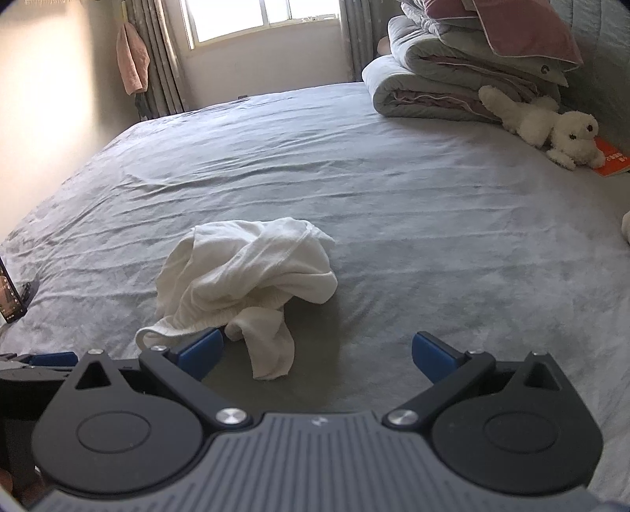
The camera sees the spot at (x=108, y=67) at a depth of 1617 mm.
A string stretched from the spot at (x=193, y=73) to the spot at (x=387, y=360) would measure 2814 mm.
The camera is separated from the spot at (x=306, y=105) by 958 mm.
